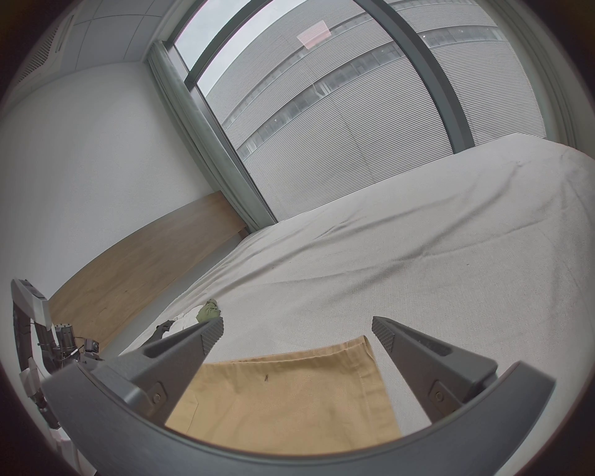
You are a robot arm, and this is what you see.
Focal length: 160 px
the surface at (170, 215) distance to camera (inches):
35.1
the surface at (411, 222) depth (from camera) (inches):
11.3
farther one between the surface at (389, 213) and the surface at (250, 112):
surface at (250, 112)
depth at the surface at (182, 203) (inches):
39.6
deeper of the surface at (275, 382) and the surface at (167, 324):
surface at (167, 324)
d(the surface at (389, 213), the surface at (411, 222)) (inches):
3.9
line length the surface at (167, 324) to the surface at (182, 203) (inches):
36.5
